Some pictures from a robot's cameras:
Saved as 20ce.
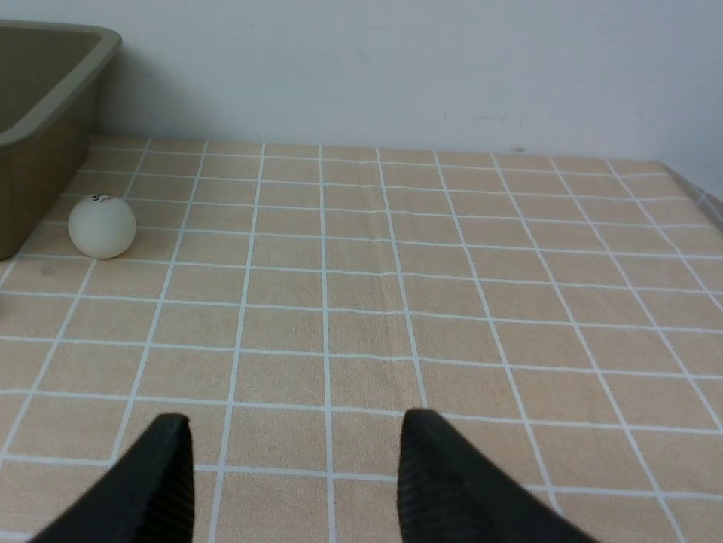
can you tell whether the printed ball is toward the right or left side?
left

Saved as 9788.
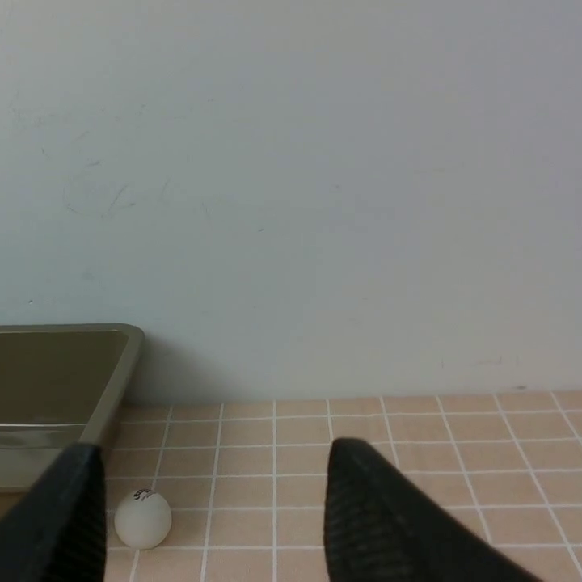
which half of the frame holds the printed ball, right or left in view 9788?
left

